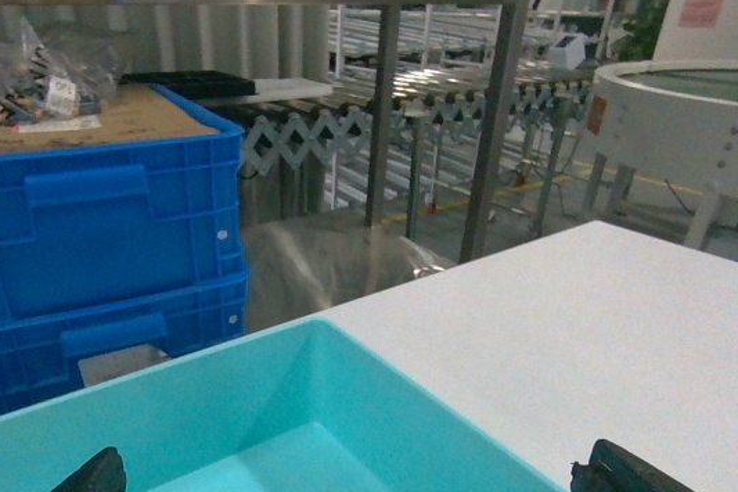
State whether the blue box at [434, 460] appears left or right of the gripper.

Right

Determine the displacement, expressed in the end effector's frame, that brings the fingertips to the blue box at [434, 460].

Right: 7.3 cm, down: 18.5 cm and forward: 19.1 cm

